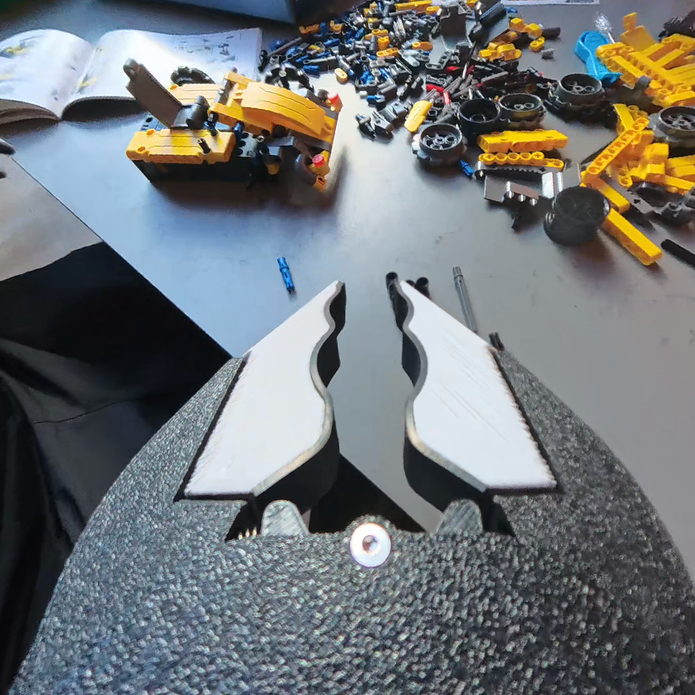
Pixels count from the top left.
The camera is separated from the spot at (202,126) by 24cm.
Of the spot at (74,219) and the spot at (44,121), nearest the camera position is the spot at (44,121).
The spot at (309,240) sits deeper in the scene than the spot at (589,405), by 7cm.
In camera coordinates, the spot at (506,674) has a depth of 4cm.
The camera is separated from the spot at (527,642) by 4cm.
